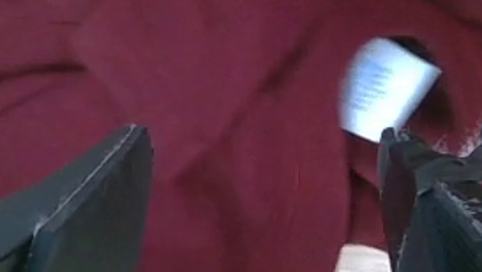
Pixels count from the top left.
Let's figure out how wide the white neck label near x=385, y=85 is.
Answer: 2.3 cm
